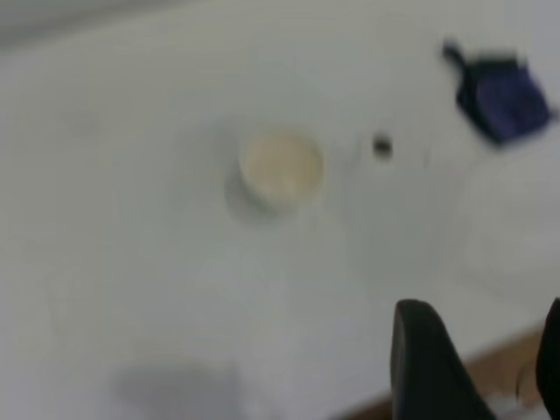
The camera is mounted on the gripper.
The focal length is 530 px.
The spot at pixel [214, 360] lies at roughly 597 mm from the camera.
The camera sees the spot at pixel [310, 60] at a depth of 711 mm.
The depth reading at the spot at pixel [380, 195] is 673 mm.
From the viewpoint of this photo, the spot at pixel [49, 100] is 653 mm away.
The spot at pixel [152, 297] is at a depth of 607 mm.
